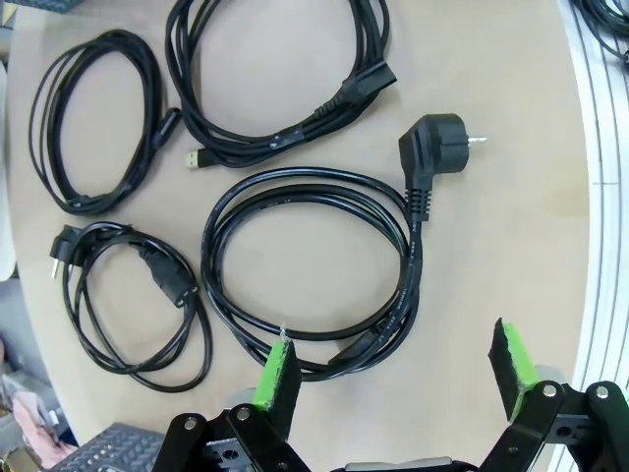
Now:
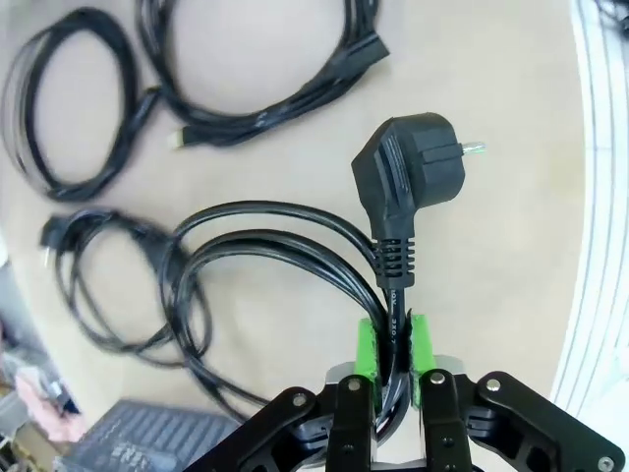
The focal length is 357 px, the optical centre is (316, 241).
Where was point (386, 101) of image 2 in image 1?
[396, 129]
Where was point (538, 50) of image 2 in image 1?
[540, 79]
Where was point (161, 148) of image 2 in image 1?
[178, 168]
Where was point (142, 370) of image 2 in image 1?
[139, 392]
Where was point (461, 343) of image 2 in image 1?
[469, 378]
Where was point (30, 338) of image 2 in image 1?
[33, 364]
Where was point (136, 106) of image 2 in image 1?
[158, 125]
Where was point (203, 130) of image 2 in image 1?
[219, 150]
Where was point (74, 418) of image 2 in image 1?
[69, 448]
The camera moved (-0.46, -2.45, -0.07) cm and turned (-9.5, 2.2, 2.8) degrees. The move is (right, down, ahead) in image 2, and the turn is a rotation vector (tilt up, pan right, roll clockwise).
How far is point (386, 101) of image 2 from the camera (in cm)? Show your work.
Same point in image 1: (396, 129)
Lens distortion: too large to triangulate
Depth by eye ≈ 21.3 cm
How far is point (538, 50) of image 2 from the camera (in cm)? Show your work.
Same point in image 1: (540, 79)
Lens distortion: too large to triangulate
Depth by eye ≈ 18.1 cm
